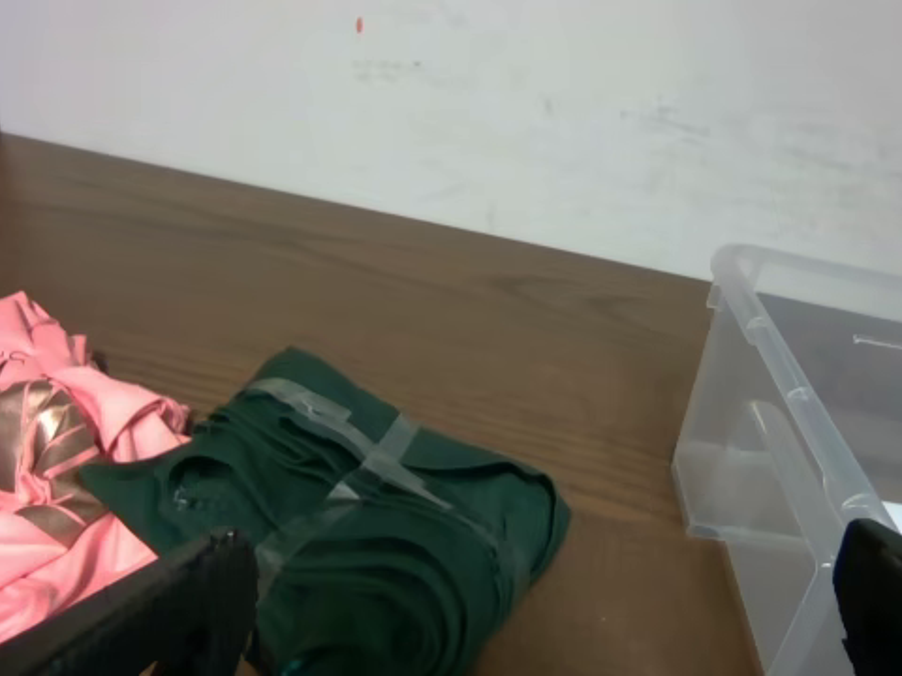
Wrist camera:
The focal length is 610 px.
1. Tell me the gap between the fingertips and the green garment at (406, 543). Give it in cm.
Estimated at 13.4 cm.
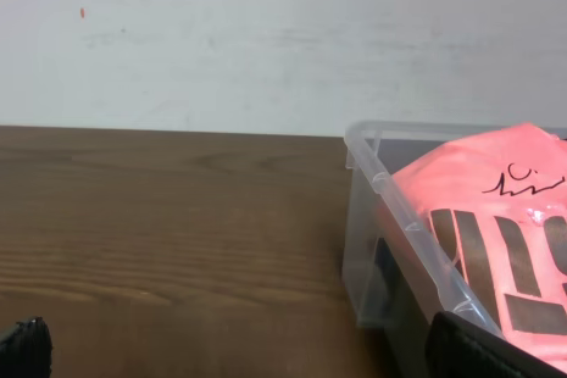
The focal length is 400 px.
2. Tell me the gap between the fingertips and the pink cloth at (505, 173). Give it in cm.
Estimated at 18.3 cm.
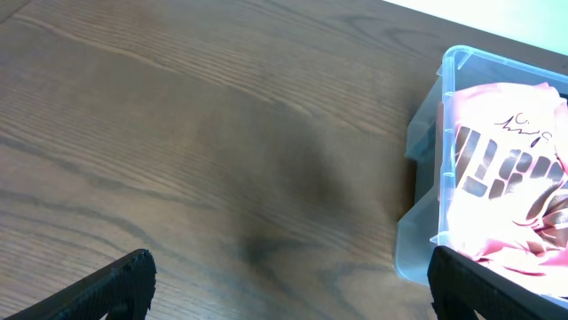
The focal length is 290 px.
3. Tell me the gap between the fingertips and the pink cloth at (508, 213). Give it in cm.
Estimated at 23.4 cm.
